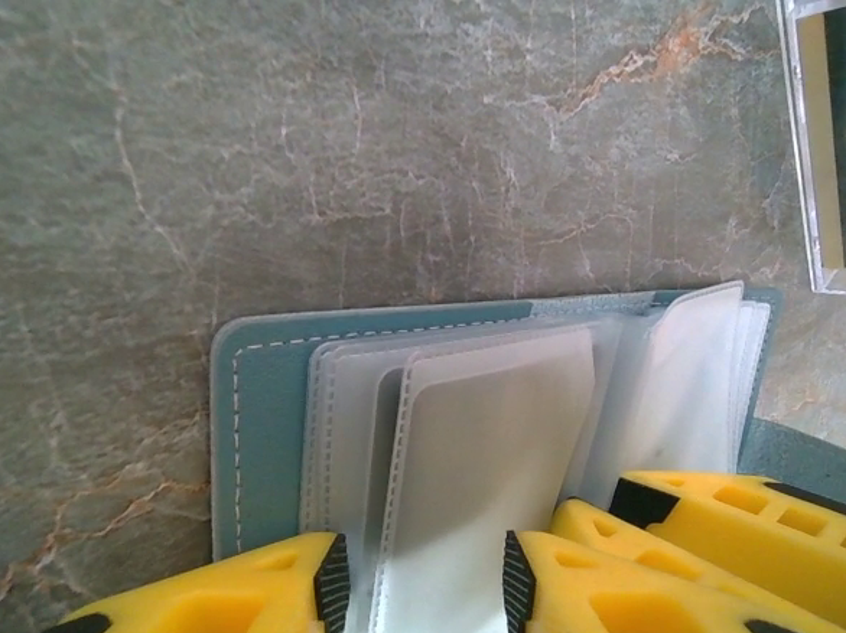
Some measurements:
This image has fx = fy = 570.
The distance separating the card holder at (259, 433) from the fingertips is 3.5 centimetres.
